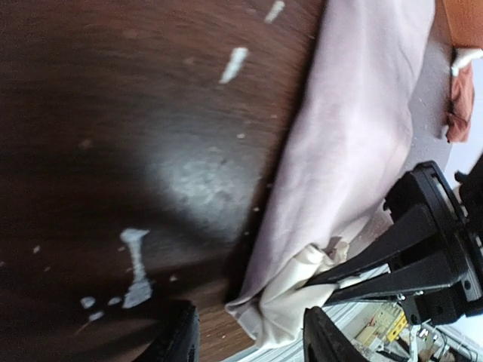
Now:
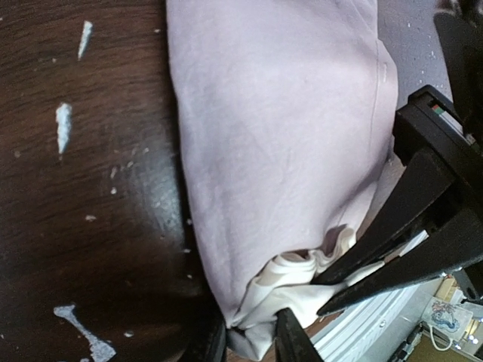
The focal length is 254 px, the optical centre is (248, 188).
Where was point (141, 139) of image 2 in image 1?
[275, 106]
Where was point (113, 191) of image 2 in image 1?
[240, 136]
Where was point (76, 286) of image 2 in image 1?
[163, 210]
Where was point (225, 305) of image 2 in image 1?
[262, 267]
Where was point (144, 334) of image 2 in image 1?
[186, 281]
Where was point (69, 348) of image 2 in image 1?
[108, 281]
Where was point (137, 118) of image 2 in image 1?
[279, 90]
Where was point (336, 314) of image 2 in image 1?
hidden
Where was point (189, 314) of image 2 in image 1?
[227, 270]
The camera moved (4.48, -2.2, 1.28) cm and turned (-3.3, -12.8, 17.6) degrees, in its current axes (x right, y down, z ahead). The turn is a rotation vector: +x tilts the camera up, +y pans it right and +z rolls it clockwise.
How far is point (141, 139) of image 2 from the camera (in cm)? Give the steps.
In image 1: (275, 106)
Lens distortion: too large to triangulate
Depth by eye ~ 6.2 cm
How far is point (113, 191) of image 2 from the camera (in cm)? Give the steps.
In image 1: (240, 136)
Lens distortion: too large to triangulate
Depth by eye ~ 6.1 cm
